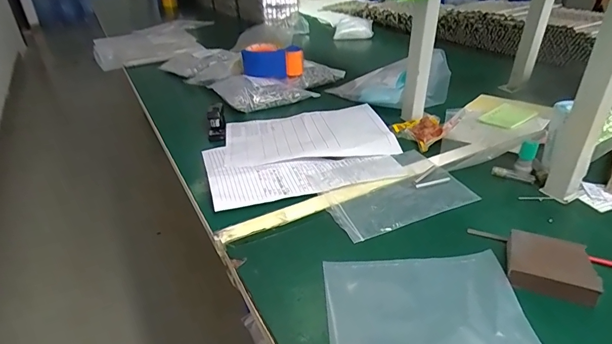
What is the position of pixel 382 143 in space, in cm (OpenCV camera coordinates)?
(13.1, -4.8, 67.5)

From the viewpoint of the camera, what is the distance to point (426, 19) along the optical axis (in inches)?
26.35

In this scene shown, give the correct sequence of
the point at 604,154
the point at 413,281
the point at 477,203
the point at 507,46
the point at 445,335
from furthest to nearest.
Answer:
the point at 507,46 → the point at 604,154 → the point at 477,203 → the point at 413,281 → the point at 445,335

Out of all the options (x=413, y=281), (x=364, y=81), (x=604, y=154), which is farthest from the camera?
(x=364, y=81)

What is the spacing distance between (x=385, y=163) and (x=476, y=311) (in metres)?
0.291

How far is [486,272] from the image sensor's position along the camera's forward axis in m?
0.432

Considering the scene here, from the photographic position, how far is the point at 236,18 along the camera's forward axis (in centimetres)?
195.8

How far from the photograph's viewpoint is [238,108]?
0.844m

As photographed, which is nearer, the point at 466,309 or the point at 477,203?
the point at 466,309

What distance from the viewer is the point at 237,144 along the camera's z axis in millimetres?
731

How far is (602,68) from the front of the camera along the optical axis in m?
0.457

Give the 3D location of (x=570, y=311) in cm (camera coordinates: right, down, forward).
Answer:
(26.4, 14.0, 39.4)

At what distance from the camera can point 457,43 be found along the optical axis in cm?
133.2

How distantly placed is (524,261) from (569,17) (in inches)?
34.96

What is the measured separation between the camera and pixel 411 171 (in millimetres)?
617

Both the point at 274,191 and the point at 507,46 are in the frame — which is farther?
the point at 507,46

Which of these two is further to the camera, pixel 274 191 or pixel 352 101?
pixel 352 101

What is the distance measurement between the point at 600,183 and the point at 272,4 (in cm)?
142.2

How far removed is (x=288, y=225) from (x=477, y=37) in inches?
40.80

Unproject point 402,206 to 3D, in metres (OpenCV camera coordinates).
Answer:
(0.133, 0.047, 0.545)

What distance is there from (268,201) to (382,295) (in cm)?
21.1

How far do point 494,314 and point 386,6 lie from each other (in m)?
1.466

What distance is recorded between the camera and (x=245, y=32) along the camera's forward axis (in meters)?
1.593
